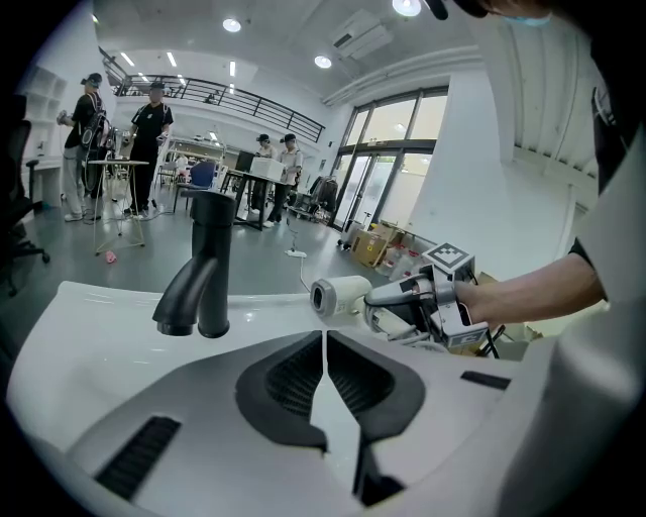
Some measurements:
Input: Which of these two is further from the camera: the spot at <315, 173>, the dryer at <338, 296>? Use a full sentence.
Output: When the spot at <315, 173> and the dryer at <338, 296> are compared by camera distance, the farther is the spot at <315, 173>.
Input: Which of these two is further from the camera: the spot at <208, 240>, the spot at <390, 273>? Use a full sentence.
Output: When the spot at <208, 240> and the spot at <390, 273> are compared by camera distance, the farther is the spot at <390, 273>.
Input: Which of these two is further from the camera: the spot at <296, 247>, the spot at <377, 297>? Use a full sentence.
Output: When the spot at <296, 247> and the spot at <377, 297> are compared by camera distance, the farther is the spot at <296, 247>.
Input: Which of these two is further from the camera: the spot at <274, 177>, the spot at <307, 170>? Use a full sentence.
Output: When the spot at <274, 177> and the spot at <307, 170> are compared by camera distance, the farther is the spot at <307, 170>.
Input: distance the spot at <307, 170> and the dryer at <338, 296>
Use a full sentence.
Output: The estimated distance from the dryer at <338, 296> to the spot at <307, 170> is 5.99 m.
